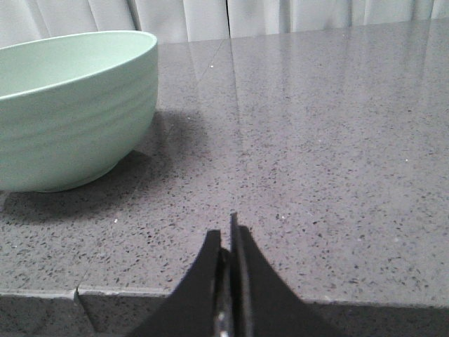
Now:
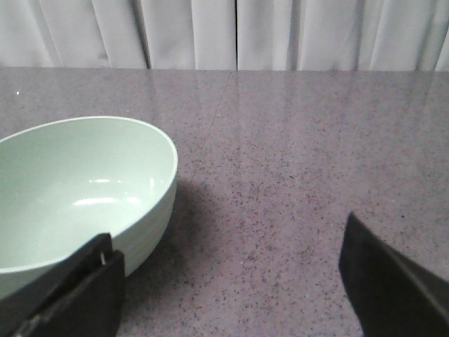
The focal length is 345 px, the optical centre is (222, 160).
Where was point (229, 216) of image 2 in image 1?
[222, 129]
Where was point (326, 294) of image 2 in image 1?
[329, 171]
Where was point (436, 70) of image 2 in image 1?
[432, 17]
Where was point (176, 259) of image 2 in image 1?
[165, 161]
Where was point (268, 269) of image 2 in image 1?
[264, 160]
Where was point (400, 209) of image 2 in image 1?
[406, 107]
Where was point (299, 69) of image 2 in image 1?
[292, 30]
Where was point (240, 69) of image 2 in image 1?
[233, 37]
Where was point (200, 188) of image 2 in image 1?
[192, 113]
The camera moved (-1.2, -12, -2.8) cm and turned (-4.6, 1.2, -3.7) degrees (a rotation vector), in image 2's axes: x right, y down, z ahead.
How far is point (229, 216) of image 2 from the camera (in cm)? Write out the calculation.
Same point in image 1: (222, 129)
Lens distortion: small
Without the rotation = (222, 129) rotated by (4.6, -1.2, 3.7) degrees = (218, 101)
Parallax in y = 101 - 216 = -115 px
Pixels from centre = 101 - 160 = -59 px
Depth = (focal length * move down - pixels from centre * move ahead) / parallax = (345 * (-12) - (-59) * (-2.8)) / (-115) = (-4140 - 165.2) / (-115) = -4305.2 / (-115) = 37.4 cm
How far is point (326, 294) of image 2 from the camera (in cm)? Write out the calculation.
Same point in image 1: (329, 171)
Lens distortion: small
Without the rotation = (329, 171) rotated by (4.6, -1.2, 3.7) degrees = (321, 150)
Parallax in y = 150 - 294 = -144 px
Pixels from centre = 150 - 160 = -10 px
Depth = (focal length * move down - pixels from centre * move ahead) / parallax = (345 * (-12) - (-10) * (-2.8)) / (-144) = (-4140 - 28) / (-144) = -4168 / (-144) = 28.9 cm
